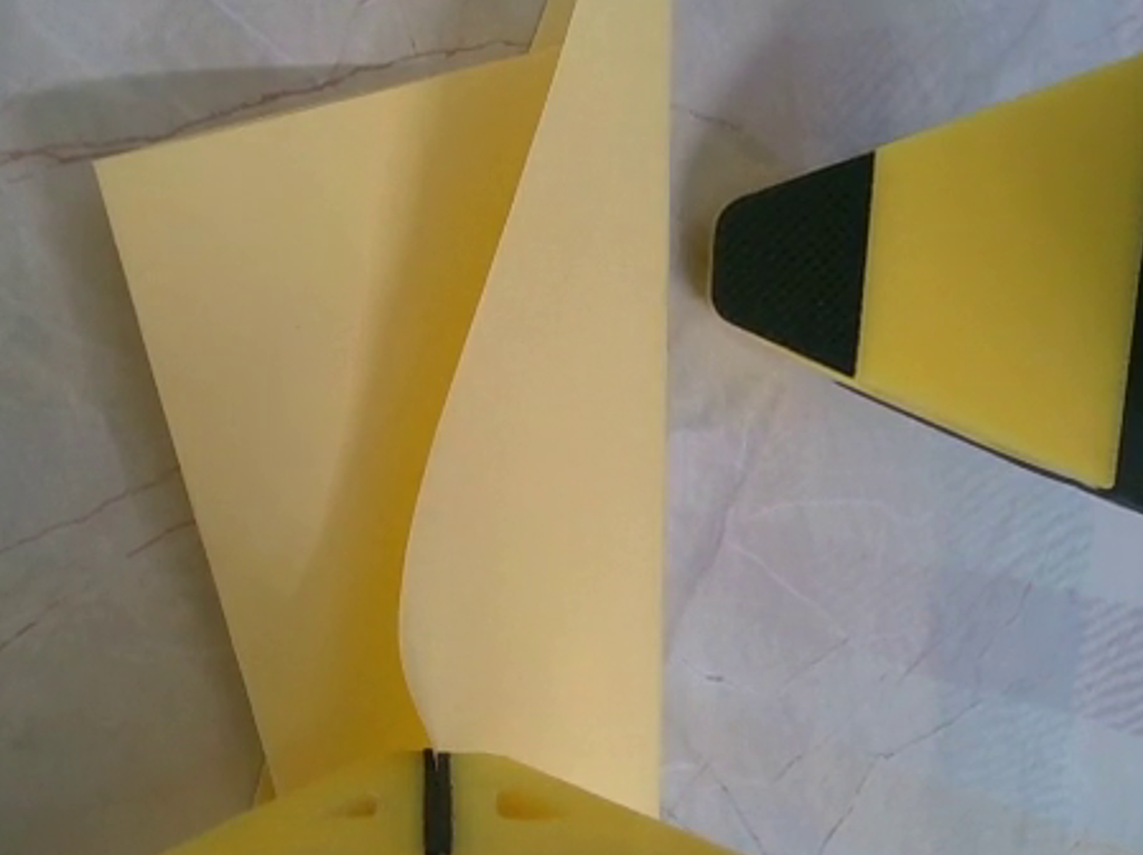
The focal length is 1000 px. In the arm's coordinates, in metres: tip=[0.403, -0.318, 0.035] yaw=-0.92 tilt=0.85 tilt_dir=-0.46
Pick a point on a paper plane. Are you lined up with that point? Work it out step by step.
Paper plane: at (316, 454)
Where the gripper would land, going straight down: (347, 765)
Error right in the image ≈ -0.010 m
Error up in the image ≈ 0.034 m
Image right, in the arm's axes = (cos(yaw), sin(yaw)) = (cos(-0.92), sin(-0.92)) = (0.606, -0.796)
Image up, in the arm's axes = (-sin(yaw), cos(yaw)) = (0.796, 0.606)
Move = error right × image right + error up × image up = -0.010 × (0.606, -0.796) + 0.034 × (0.796, 0.606) = (0.021, 0.029) m
Target = tip + move = (0.403, -0.318) + (0.021, 0.029) = (0.424, -0.289) m
Length of the move = √(0.021² + 0.029²) = 0.036 m
Lined up (within 0.02 m)? 0.036 ≥ 0.02, so no
